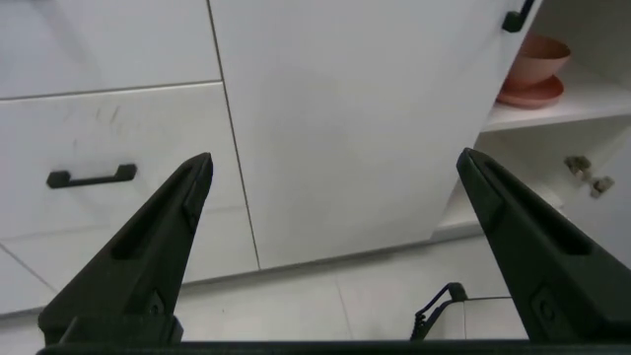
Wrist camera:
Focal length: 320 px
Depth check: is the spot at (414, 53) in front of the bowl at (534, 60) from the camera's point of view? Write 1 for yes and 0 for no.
1

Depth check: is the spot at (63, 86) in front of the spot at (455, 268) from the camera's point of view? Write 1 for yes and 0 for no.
1

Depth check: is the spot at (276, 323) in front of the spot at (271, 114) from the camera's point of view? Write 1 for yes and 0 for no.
0

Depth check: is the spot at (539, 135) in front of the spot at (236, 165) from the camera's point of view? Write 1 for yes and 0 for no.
0

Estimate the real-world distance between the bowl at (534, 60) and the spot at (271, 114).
around 47.1 centimetres

